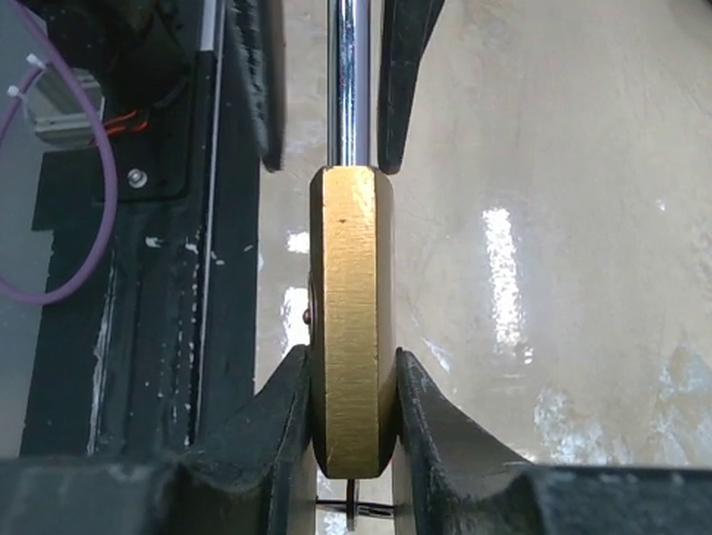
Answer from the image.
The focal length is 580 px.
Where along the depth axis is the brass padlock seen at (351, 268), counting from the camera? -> 110 millimetres
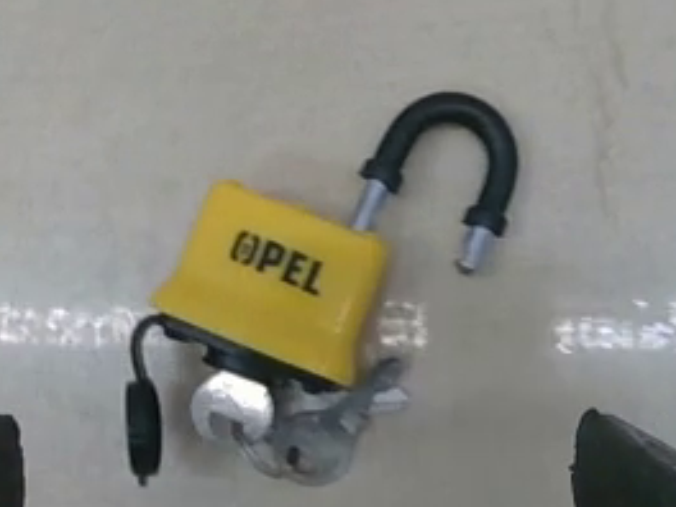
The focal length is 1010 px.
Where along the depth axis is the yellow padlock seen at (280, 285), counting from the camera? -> 224 millimetres
